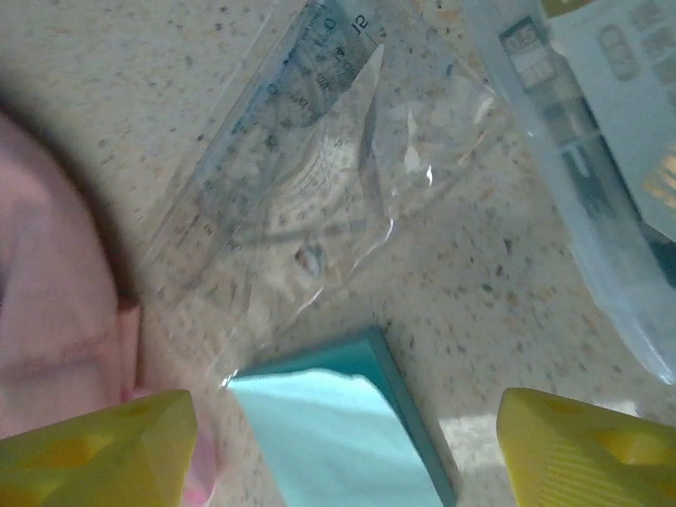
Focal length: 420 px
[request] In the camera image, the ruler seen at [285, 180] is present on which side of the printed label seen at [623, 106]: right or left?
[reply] left
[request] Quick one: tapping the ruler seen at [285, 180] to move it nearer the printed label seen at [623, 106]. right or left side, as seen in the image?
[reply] left
